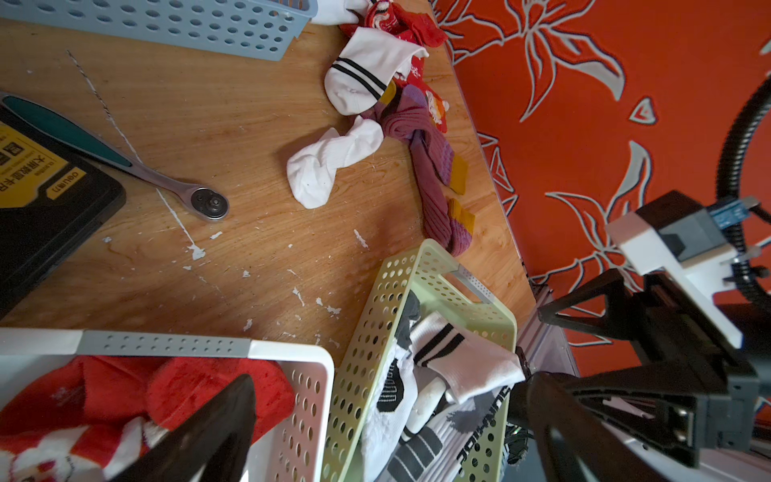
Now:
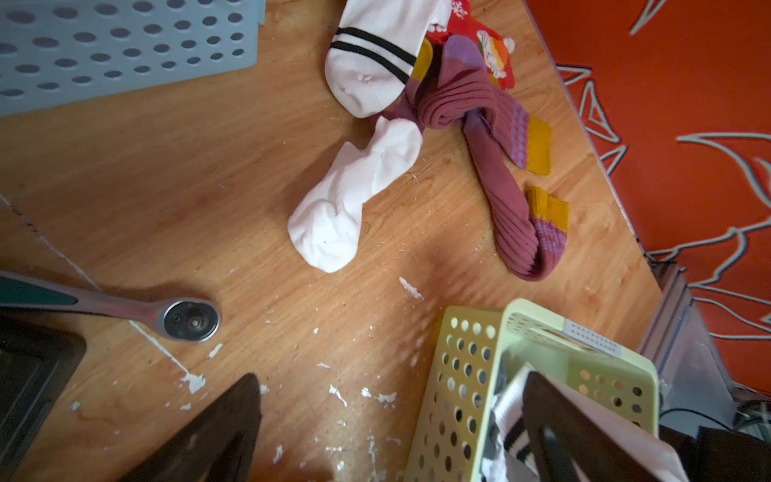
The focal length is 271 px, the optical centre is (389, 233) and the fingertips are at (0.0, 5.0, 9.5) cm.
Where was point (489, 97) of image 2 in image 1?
[428, 125]
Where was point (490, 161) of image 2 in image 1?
[425, 170]
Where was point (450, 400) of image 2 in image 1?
[378, 313]
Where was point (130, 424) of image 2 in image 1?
[144, 266]
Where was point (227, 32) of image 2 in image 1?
[274, 35]
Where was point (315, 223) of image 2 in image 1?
[305, 167]
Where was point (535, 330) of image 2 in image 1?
[442, 280]
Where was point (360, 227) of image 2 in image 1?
[332, 186]
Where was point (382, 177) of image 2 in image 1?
[353, 154]
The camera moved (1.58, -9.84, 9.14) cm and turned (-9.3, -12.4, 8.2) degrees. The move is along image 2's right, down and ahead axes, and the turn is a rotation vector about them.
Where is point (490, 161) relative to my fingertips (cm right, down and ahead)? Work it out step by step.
In image 1: (425, 170)
Lens distortion: small
Without the rotation = (425, 170) rotated by (9.3, 12.4, -8.2) degrees = (477, 107)
Disparity in y = 107 - 161 = -54 px
Pixels from centre = 107 - 233 = -126 px
Depth = (focal length * move down - pixels from centre * move ahead) / disparity = (271 * (-9.84) - (-126) * 9.14) / (-54) = (-2666.64 - (-1151.64)) / (-54) = -1515 / (-54) = 28.1 cm
Right of the camera: about 10.4 cm
Down from the camera: about -6.9 cm
From the fingertips = (right, down, depth) - fingertips = (10.4, -6.9, 28.1) - (0.0, 5.0, 9.5) = (10.4, -11.9, 18.6) cm
Between the fingers? no
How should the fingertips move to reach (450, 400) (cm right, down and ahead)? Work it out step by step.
In image 1: (378, 313)
Lens distortion: small
Without the rotation = (378, 313) rotated by (9.3, 12.4, -8.2) degrees = (445, 265)
Disparity in y = 265 - 400 = -135 px
Pixels from centre = 265 - 233 = 32 px
Depth = (focal length * move down - pixels from centre * move ahead) / disparity = (271 * (-9.84) - 32 * 9.14) / (-135) = (-2666.64 - 292.48) / (-135) = -2959.12 / (-135) = 21.9 cm
Right of the camera: about 4.9 cm
Down from the camera: about 12.7 cm
From the fingertips = (right, down, depth) - fingertips = (4.9, 12.7, 21.9) - (0.0, 5.0, 9.5) = (4.9, 7.7, 12.4) cm
Between the fingers? no
